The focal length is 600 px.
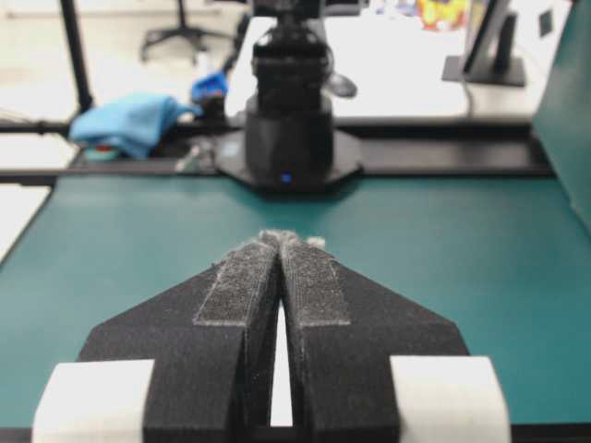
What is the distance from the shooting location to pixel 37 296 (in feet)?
1.951

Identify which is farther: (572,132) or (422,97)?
(422,97)

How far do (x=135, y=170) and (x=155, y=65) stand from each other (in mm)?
2409

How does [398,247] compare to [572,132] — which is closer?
[398,247]

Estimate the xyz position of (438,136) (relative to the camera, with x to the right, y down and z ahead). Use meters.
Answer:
(0.227, -0.146, 0.933)

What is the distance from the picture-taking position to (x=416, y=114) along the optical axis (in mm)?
967

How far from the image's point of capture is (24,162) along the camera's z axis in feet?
2.769

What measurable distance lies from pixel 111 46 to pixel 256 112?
9.490 feet

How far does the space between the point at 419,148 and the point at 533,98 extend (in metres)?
0.417

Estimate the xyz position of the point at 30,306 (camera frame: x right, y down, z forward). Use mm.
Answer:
(-253, 75, 582)

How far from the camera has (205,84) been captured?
2.286 metres

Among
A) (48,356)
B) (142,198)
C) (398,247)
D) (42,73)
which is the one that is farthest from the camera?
(42,73)

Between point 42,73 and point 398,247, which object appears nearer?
point 398,247

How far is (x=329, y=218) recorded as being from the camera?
2.388 feet

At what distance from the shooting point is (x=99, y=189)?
778mm

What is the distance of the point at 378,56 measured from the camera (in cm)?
133.7

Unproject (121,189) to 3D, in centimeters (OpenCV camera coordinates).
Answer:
(-22.1, -5.3, 77.9)

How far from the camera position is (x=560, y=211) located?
2.454 feet

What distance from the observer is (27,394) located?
0.490 meters

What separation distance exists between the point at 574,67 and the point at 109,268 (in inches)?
25.17

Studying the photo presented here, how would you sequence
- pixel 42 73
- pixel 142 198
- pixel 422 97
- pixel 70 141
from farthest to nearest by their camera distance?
pixel 42 73
pixel 422 97
pixel 70 141
pixel 142 198

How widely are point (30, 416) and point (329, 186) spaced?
0.440 metres

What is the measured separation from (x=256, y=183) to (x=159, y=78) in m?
2.288
